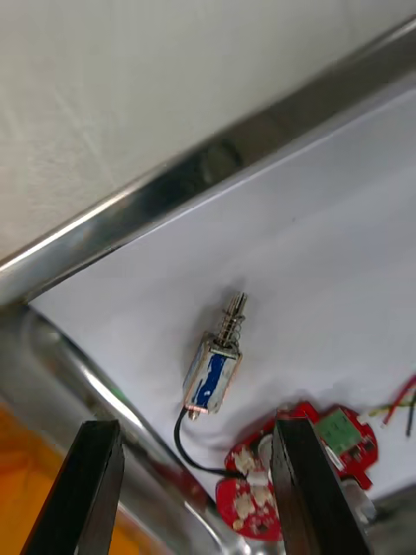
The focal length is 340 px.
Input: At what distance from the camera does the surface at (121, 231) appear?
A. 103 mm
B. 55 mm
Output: A
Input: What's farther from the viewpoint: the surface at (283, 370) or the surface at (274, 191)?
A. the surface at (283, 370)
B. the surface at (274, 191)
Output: A
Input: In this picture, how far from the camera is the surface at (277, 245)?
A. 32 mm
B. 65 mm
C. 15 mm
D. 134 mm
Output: D
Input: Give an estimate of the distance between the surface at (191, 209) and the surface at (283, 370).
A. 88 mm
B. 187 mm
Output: A
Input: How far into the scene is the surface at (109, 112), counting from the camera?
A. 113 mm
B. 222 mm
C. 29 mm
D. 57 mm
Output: A
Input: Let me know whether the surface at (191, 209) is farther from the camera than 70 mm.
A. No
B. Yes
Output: B
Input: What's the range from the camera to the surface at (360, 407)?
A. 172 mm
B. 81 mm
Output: A
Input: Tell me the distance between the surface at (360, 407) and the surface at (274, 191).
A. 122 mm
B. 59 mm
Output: A
